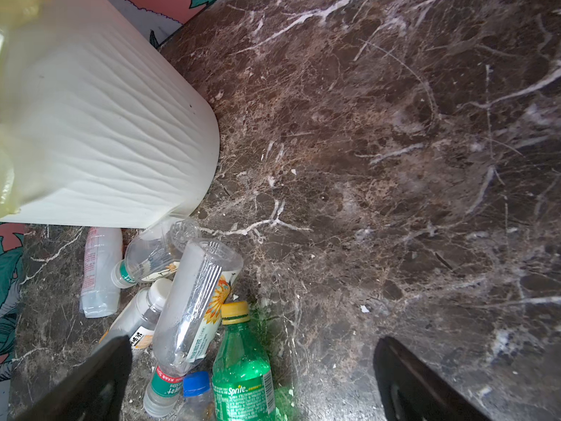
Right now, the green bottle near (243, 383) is 171 millimeters from the gripper tips.
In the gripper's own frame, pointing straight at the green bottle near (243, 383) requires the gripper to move down.
